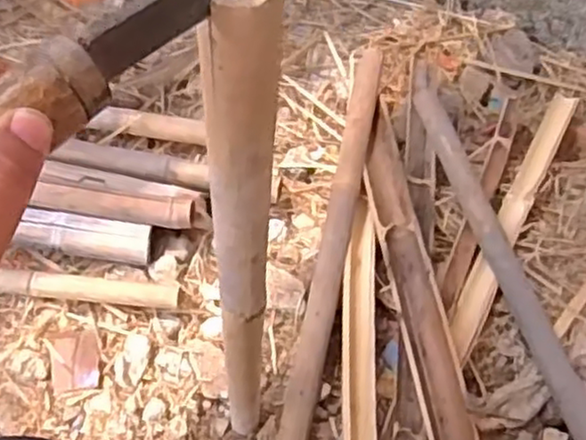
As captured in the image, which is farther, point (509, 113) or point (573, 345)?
point (509, 113)

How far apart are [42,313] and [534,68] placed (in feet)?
3.351

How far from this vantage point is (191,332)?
97.5cm

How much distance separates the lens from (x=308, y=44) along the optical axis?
4.497 feet

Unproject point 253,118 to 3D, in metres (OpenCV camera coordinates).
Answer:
(-0.021, -0.053, 0.369)

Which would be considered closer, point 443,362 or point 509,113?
point 443,362

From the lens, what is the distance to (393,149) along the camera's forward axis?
1096 millimetres

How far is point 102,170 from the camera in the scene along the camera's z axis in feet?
3.561

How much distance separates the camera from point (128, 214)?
101.5 centimetres

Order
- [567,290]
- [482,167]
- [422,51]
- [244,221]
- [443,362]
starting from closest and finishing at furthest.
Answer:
[244,221]
[443,362]
[567,290]
[482,167]
[422,51]

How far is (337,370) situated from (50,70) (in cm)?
74.8

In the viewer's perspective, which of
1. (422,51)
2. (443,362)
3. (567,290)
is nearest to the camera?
(443,362)

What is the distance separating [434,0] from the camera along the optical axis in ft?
4.905

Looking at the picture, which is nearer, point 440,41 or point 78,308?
point 78,308

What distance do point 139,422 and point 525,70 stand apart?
0.991 meters

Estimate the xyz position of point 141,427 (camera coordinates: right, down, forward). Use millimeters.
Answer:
(-193, 264, 896)

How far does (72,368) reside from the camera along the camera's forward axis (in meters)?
0.914

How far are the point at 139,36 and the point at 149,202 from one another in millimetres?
763

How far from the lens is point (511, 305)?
39.81 inches

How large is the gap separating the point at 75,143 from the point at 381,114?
19.08 inches

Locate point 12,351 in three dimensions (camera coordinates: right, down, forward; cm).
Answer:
(-37.6, 17.6, 94.2)

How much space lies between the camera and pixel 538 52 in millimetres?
1423

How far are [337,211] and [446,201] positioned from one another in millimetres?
178
